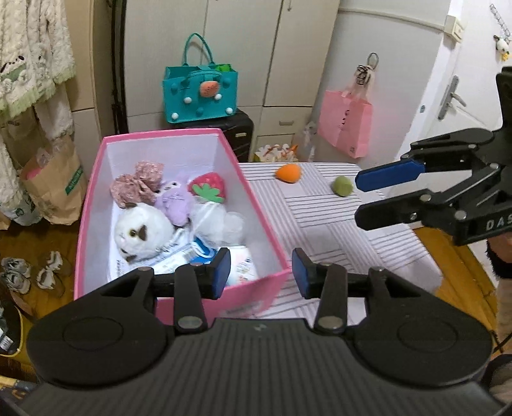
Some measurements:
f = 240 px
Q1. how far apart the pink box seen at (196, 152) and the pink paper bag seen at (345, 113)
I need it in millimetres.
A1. 882 mm.

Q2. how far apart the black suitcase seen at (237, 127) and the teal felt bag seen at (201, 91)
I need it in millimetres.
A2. 233 mm.

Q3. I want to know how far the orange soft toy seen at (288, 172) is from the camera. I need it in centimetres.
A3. 48.8 cm.

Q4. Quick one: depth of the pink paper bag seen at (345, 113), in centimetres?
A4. 103.9 cm.

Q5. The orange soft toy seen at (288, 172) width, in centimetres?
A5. 5.0 cm.

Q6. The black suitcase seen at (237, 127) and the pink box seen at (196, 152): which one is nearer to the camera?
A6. The pink box.

